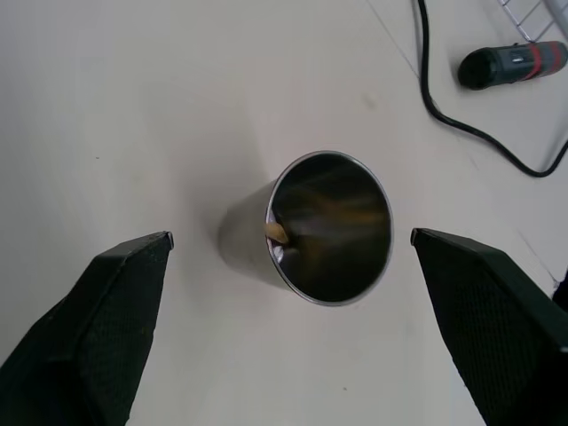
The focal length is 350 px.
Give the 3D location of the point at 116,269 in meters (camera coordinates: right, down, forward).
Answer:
(-0.032, 0.011, 0.069)

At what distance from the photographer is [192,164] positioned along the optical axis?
200mm

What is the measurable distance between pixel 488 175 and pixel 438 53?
0.122 meters

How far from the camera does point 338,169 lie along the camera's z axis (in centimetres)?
15.5

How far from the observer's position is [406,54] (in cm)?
29.7

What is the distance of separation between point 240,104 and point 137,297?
0.169m

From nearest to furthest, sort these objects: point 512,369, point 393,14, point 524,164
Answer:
point 512,369 < point 393,14 < point 524,164

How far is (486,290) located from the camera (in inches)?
2.70

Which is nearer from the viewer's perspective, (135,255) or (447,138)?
(135,255)

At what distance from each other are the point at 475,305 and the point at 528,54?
356 millimetres

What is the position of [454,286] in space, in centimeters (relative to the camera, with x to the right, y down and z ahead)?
(4.0, 1.7, 8.0)

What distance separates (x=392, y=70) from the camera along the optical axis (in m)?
0.288

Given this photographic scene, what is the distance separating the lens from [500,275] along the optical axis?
67 millimetres

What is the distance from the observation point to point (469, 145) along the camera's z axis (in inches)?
12.55

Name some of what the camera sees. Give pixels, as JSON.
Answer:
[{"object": "cup", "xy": [324, 226]}, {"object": "wooden skewer", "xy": [276, 232]}]

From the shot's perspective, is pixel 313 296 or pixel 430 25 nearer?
pixel 313 296

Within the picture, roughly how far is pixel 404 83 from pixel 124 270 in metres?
0.286

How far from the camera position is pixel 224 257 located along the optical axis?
19.6cm
